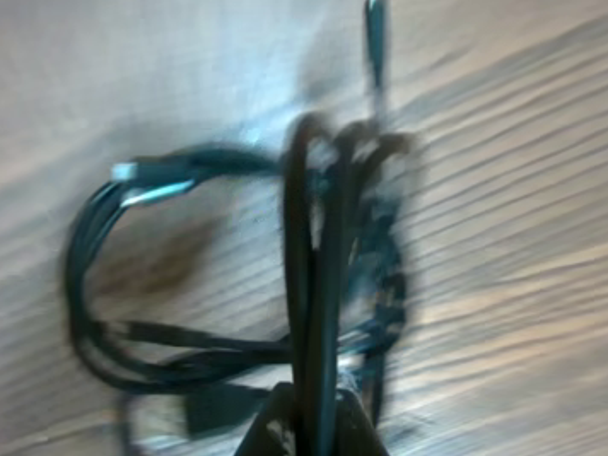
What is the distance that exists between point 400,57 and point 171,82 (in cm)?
11.1

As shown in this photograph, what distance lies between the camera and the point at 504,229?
0.931 ft

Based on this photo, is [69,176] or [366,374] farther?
[366,374]

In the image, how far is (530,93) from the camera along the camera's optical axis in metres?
0.28

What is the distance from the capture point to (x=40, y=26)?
24.4cm

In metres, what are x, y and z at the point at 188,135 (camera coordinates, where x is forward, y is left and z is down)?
(0.256, 0.053, -0.042)

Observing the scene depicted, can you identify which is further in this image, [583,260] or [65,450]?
[583,260]

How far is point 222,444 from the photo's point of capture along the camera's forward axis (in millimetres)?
266

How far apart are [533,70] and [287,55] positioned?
129mm

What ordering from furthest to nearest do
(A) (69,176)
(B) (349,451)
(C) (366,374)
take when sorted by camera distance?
(C) (366,374) > (A) (69,176) > (B) (349,451)

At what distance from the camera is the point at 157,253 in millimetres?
257

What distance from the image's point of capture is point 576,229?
0.29 m

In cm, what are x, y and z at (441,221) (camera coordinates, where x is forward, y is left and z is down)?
(27.8, -6.9, -0.4)

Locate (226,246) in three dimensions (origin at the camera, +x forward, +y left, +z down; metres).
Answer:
(0.261, 0.036, 0.009)

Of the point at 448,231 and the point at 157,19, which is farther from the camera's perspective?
the point at 448,231

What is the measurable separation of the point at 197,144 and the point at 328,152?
61 mm

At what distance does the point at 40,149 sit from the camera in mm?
246

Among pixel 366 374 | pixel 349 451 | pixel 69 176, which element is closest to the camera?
pixel 349 451

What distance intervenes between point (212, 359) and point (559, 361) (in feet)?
0.60

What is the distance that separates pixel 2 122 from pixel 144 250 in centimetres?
8.2

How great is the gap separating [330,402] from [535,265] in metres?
0.24

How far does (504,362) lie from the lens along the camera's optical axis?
0.943 ft

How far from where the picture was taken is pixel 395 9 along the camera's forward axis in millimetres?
269
